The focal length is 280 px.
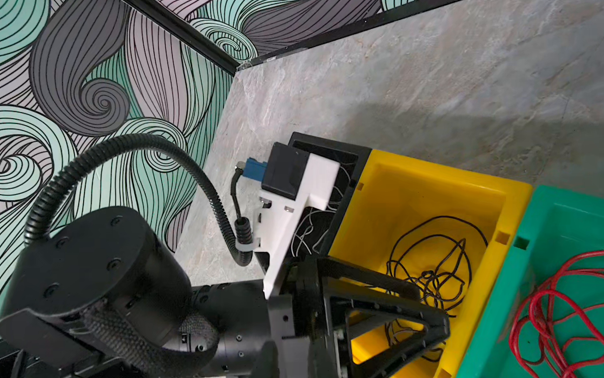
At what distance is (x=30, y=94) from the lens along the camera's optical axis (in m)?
0.51

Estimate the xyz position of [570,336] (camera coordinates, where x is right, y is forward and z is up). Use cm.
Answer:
(18.4, 19.9, -9.5)

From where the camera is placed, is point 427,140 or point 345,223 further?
point 427,140

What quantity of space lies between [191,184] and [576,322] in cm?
73.5

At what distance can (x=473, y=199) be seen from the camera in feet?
0.72

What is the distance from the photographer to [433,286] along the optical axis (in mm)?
264

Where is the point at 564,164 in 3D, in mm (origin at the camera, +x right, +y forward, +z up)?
(207, 232, 18)

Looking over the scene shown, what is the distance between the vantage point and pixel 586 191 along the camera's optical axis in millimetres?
218

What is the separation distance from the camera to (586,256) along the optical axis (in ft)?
0.59

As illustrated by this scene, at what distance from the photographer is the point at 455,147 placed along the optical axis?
0.29 m

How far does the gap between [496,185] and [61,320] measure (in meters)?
0.25

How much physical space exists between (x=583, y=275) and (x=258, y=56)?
675mm

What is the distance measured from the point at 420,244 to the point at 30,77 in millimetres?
708

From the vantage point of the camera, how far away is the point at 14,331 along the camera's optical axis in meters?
0.12

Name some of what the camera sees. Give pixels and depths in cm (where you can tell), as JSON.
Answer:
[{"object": "black bin", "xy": [329, 149]}, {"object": "yellow bin", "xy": [438, 190], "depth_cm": 23.4}, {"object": "green bin", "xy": [592, 216], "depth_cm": 15.5}]

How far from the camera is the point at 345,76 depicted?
17.14 inches

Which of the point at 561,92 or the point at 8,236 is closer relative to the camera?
the point at 561,92

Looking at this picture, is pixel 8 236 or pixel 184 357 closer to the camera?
pixel 184 357
